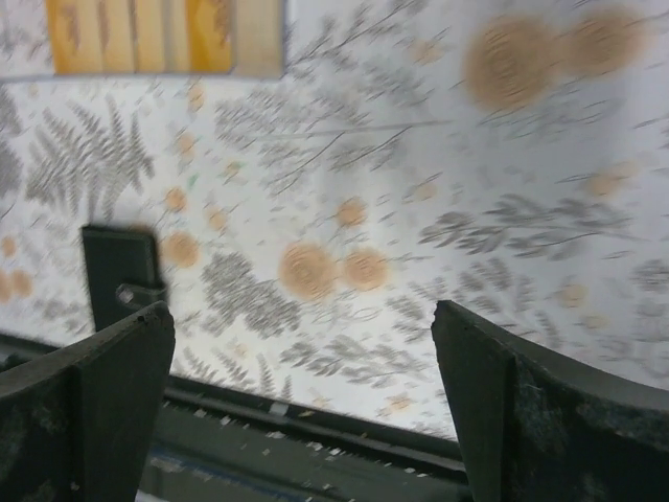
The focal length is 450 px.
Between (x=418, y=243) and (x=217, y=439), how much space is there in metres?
0.254

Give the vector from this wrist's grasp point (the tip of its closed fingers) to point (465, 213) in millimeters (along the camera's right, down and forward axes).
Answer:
(86, -41, 118)

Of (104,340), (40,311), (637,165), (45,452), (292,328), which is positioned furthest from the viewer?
(40,311)

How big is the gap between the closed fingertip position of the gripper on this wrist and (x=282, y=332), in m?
0.192

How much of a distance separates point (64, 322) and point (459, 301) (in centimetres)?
37.0

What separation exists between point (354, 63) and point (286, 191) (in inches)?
3.56

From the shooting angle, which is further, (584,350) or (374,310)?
(374,310)

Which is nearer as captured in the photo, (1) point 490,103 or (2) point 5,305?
(1) point 490,103

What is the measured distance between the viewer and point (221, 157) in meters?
0.313

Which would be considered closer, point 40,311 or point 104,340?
point 104,340

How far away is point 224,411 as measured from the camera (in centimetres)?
38.1

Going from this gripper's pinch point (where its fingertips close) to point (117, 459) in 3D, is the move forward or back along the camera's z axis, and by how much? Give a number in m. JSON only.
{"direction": "back", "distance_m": 0.047}

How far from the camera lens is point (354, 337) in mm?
315

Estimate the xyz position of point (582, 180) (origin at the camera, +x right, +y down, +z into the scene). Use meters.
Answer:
(0.128, -0.037, 0.242)

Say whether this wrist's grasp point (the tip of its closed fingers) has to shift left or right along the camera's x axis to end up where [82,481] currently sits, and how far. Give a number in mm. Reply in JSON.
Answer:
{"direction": "left", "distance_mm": 40}

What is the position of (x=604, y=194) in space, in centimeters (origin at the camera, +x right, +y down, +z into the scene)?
(13.8, -2.9, 24.1)

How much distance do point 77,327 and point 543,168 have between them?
0.413m

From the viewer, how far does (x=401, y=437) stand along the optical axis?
326 mm

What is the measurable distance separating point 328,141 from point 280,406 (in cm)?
21.0

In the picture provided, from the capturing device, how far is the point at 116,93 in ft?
1.078

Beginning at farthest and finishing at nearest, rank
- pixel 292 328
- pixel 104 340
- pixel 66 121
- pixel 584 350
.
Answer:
pixel 66 121 > pixel 292 328 > pixel 584 350 > pixel 104 340

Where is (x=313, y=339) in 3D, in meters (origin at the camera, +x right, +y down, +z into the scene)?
(-0.016, 0.064, 0.327)

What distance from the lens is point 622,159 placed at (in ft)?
0.767

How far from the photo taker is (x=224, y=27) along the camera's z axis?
28.1cm

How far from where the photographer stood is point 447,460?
1.045 ft

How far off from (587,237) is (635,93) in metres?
0.073

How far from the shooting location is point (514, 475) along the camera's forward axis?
0.095m
